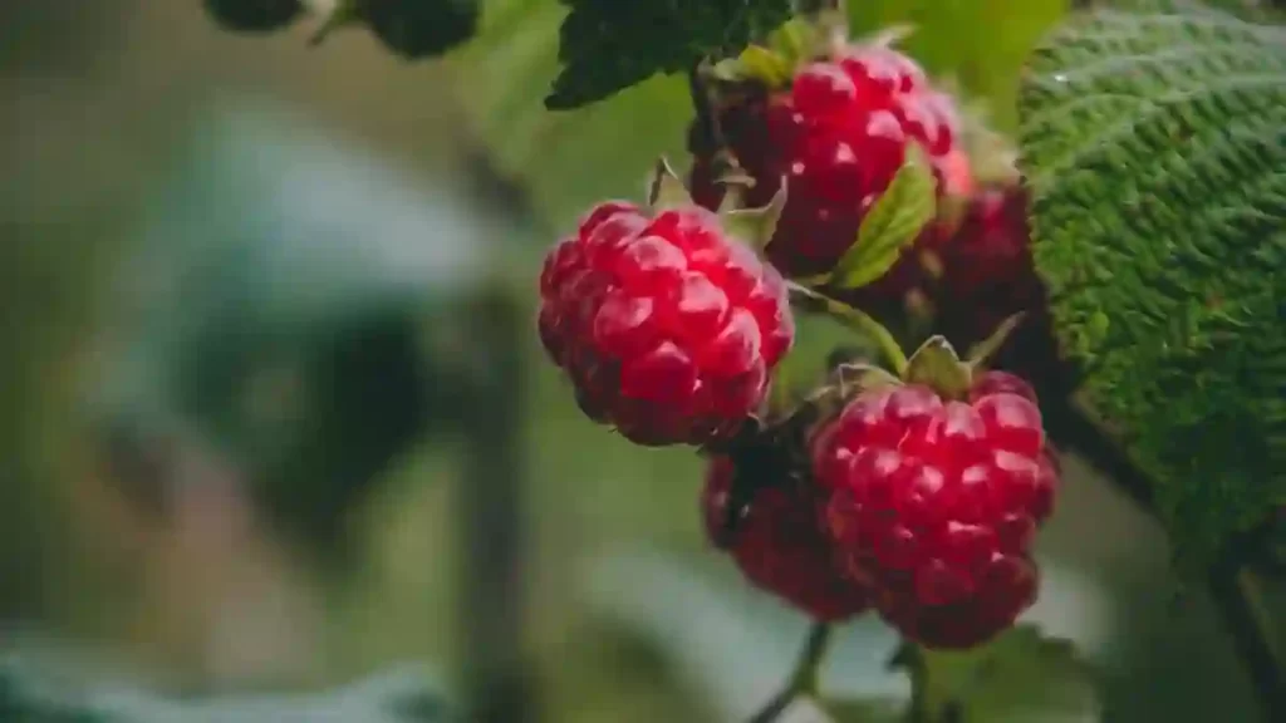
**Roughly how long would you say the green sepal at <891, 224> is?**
1.2 centimetres.

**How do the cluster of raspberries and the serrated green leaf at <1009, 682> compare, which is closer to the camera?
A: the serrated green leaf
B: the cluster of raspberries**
B

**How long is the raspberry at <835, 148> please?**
2.0 centimetres.

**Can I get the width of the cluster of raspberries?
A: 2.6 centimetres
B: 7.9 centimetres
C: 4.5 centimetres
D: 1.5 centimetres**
C

